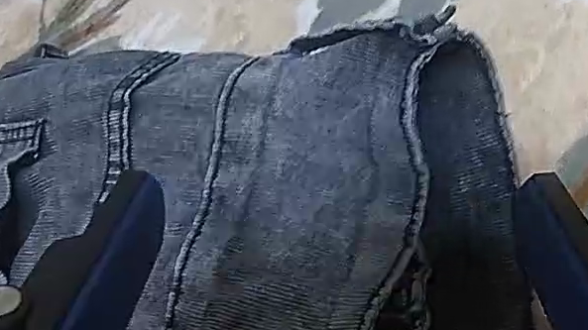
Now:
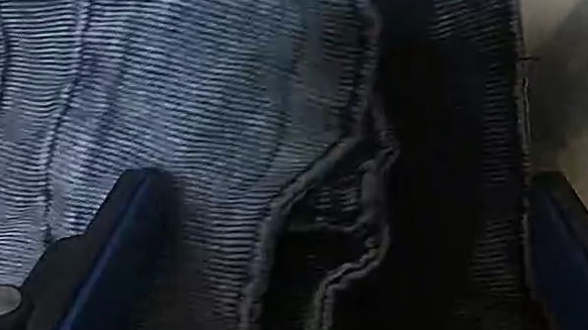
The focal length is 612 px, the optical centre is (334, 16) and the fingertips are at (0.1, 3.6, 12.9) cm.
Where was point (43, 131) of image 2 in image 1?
[176, 246]
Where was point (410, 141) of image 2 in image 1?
[438, 264]
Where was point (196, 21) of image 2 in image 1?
[300, 175]
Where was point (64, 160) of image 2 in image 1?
[197, 267]
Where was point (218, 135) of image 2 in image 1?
[314, 252]
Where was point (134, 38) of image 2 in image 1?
[256, 186]
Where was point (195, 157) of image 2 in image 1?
[298, 266]
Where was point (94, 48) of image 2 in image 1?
[223, 191]
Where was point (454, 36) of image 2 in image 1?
[472, 189]
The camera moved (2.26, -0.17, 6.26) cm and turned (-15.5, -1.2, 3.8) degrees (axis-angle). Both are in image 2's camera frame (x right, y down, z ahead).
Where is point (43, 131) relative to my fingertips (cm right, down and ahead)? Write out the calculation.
In image 1: (176, 246)
Lens distortion: too large to triangulate
Depth by eye ≈ 12.7 cm
Right of the camera ≈ -6.7 cm
Down from the camera ≈ 2.6 cm
From the fingertips = (right, down, depth) - fingertips = (-6.7, 2.6, 12.7) - (0.1, 3.6, 12.9) = (-6.8, -1.0, -0.2) cm
Between the fingers? no
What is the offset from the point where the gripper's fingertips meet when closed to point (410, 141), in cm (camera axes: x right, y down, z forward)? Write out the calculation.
In image 1: (438, 264)
Lens distortion: too large to triangulate
Depth by eye ≈ 11.3 cm
Right of the camera = (x - centre x) × depth / focal length = (410 - 334) × 11.3 / 612 = 1.4 cm
Down from the camera = (y - centre y) × depth / focal length = (141 - 16) × 11.3 / 612 = 2.3 cm
From the fingertips = (right, down, depth) - fingertips = (1.4, 2.3, 11.3) - (0.1, 3.6, 12.9) = (1.3, -1.3, -1.6) cm
Between the fingers? maybe
